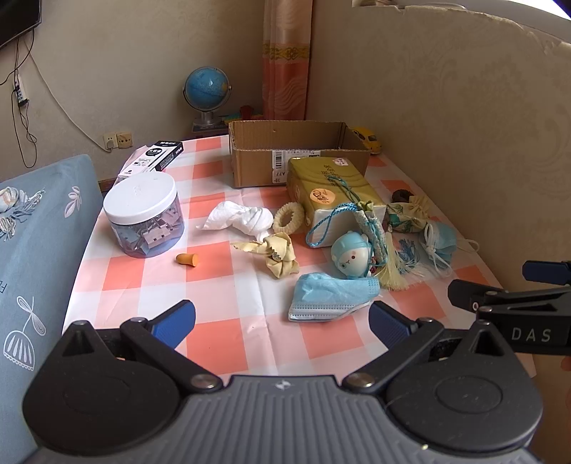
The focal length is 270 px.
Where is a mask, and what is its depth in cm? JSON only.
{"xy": [322, 297], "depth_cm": 24.5}
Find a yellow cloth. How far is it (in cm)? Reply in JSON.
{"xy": [276, 247], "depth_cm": 27.4}
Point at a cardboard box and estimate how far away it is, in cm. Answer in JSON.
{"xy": [310, 187], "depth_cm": 32.2}
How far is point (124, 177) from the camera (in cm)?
41.4
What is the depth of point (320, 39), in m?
0.732
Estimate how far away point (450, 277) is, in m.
0.297
